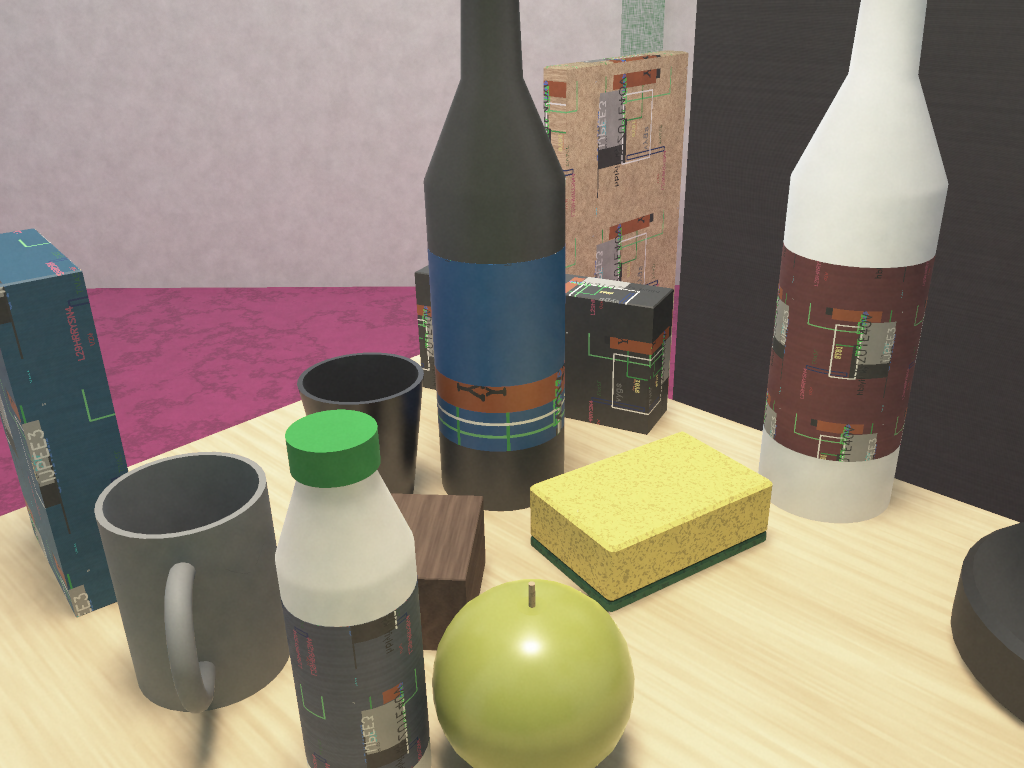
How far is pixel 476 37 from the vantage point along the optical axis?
44.0 centimetres

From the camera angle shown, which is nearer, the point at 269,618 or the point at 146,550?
the point at 146,550

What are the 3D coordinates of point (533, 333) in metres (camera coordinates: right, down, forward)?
(0.012, -0.027, 0.485)

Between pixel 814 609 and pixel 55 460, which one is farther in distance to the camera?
pixel 814 609

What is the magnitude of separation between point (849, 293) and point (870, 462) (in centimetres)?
10.1

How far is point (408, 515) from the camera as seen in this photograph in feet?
1.47

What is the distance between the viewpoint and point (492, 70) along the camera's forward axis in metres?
0.44

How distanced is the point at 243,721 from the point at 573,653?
15.7cm

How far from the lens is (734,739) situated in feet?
1.21

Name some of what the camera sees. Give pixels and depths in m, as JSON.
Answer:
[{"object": "mug", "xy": [201, 565], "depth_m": 0.361}, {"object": "bottle", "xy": [351, 601], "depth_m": 0.297}]

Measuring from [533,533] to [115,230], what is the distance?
3776 millimetres

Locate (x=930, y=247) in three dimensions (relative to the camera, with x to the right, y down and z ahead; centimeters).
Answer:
(20.9, -6.8, 45.1)

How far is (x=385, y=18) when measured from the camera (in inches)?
133.67

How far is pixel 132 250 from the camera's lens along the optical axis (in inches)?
150.57

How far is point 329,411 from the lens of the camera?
1.013 feet

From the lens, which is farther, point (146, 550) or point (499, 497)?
point (499, 497)

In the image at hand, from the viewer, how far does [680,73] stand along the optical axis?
236.9 cm

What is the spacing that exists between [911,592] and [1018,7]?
0.51 meters
